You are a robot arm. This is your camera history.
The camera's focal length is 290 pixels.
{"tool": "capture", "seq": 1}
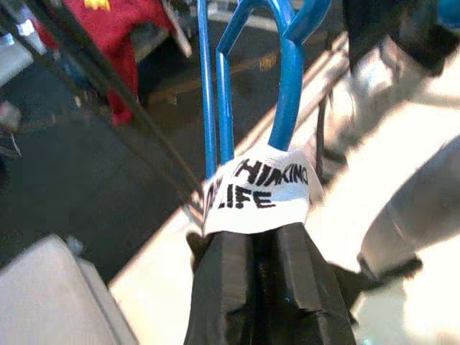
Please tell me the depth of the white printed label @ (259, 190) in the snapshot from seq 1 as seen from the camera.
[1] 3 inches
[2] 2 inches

[1]

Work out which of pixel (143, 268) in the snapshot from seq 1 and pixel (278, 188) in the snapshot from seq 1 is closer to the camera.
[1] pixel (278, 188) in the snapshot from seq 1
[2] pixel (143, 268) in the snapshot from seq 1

[1]

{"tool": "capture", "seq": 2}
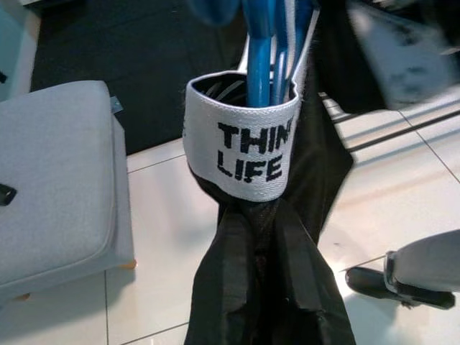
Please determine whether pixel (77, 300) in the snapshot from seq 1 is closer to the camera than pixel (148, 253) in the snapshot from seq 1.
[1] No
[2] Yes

[2]

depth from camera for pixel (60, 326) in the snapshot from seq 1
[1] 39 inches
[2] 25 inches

[2]

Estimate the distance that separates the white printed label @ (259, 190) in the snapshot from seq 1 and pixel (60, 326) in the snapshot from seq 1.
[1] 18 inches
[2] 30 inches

[2]

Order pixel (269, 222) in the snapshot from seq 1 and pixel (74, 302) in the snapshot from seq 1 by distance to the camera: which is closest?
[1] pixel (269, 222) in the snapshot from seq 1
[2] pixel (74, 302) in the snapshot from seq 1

[1]

